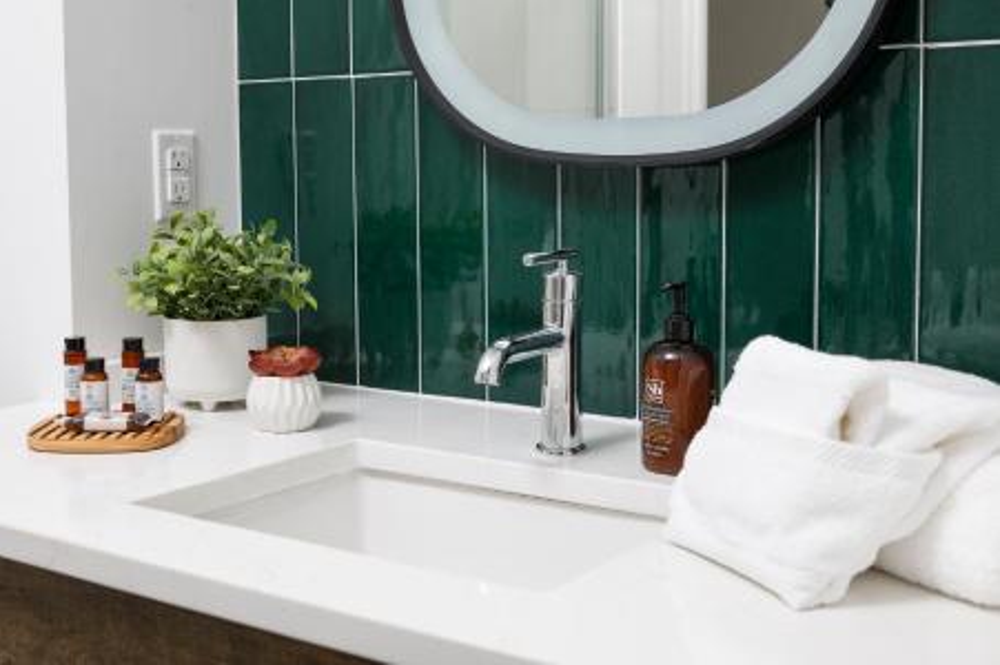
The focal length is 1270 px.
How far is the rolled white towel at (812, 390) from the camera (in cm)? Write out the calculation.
Edges: (732, 372), (885, 411)
True size ≈ 12.0 cm
Apparent size = √((885 - 732)² + (411 - 372)²) = 158 px
Depth = focal length · true size / apparent size = 1270 · 12.0 / 158 = 96.5 cm
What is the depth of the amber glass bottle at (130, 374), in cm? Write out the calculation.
Edges: (135, 336), (126, 411)
True size ≈ 9.0 cm
Apparent size = √((135 - 126)² + (411 - 336)²) = 76 px
Depth = focal length · true size / apparent size = 1270 · 9.0 / 76 = 150.4 cm
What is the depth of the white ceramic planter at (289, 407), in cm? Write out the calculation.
Edges: (246, 403), (323, 403)
True size ≈ 9.0 cm
Apparent size = 323 - 246 = 77 px
Depth = focal length · true size / apparent size = 1270 · 9.0 / 77 = 148.4 cm
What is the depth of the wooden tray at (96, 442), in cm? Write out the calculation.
Edges: (26, 437), (185, 431)
True size ≈ 17.8 cm
Apparent size = √((185 - 26)² + (437 - 431)²) = 159 px
Depth = focal length · true size / apparent size = 1270 · 17.8 / 159 = 142.2 cm
